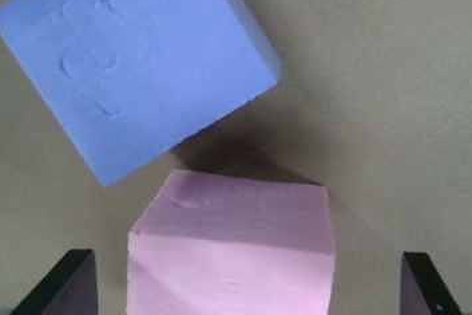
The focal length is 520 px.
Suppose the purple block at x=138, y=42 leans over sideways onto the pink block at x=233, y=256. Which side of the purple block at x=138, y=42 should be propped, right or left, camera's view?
Right.

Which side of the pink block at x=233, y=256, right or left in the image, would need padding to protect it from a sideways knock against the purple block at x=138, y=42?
Left.

